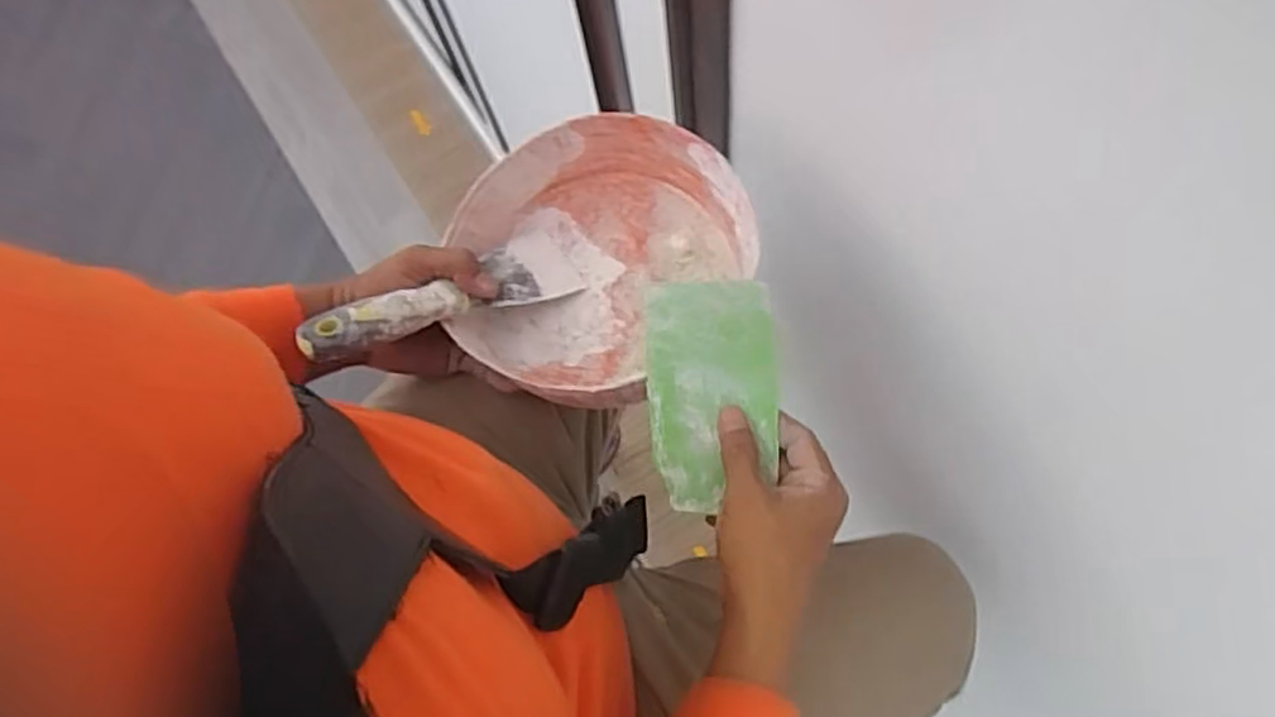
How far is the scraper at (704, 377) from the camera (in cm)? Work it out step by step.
Edges: (703, 281), (716, 515)
Real size ≈ 14.6 cm
Apparent size = √((716 - 703)² + (515 - 281)²) = 234 px
Focal length ≈ 830 px
Depth = focal length · real size / apparent size = 830 · 14.6 / 234 = 51.8 cm
